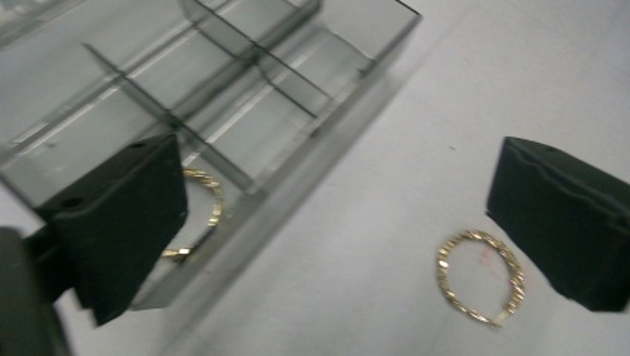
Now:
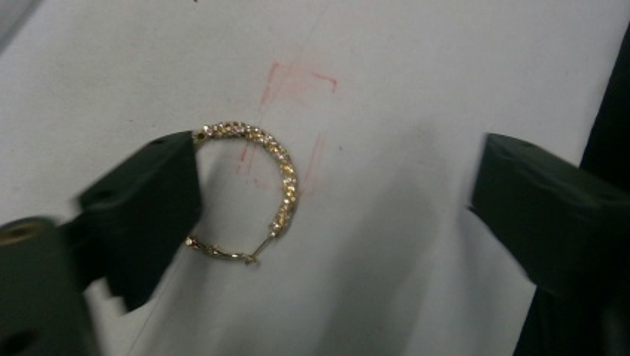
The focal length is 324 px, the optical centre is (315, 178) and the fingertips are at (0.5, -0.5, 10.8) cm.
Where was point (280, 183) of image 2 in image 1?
[509, 277]
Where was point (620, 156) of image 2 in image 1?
out of view
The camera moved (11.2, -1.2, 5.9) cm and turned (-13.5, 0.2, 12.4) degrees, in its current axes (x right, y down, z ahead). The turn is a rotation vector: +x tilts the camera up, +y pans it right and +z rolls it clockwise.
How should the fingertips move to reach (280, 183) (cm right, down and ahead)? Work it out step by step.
In image 1: (509, 277)
Lens distortion: small
With the camera's turn undone = (509, 277) rotated by (13.5, -0.2, -12.4) degrees = (510, 156)
Shift in x = 510 − 280 = 230 px
Pixels from centre = 510 − 315 = 195 px
Depth = (focal length × move right − pixels from centre × move ahead) / shift = (324 × 11.2 − 195 × 5.9) / 230 = (3628.8 − 1150.5) / 230 = 2478.3 / 230 = 10.8 cm
Right of the camera = (x − centre x) × depth / focal length = (280 − 315) × 10.8 / 324 = -1.2 cm
Down from the camera = (y − centre y) × depth / focal length = (183 − 178) × 10.8 / 324 = 0.2 cm
From the fingertips = (right, down, depth) − fingertips = (-1.2, 0.2, 10.8) − (0.5, -0.5, 10.8) = (-1.7, 0.7, 0.0) cm
If I closed now, would that point be between the fingertips? yes
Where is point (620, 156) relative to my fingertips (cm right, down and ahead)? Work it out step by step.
In image 1: out of view, so can't triangulate
Depth by eye ≈ 11.4 cm
Right of the camera ≈ 10.9 cm
Down from the camera ≈ -0.8 cm
From the fingertips = (right, down, depth) − fingertips = (10.9, -0.8, 11.4) − (0.5, -0.5, 10.8) = (10.4, -0.3, 0.6) cm
If I closed now, would that point be between the fingertips? no
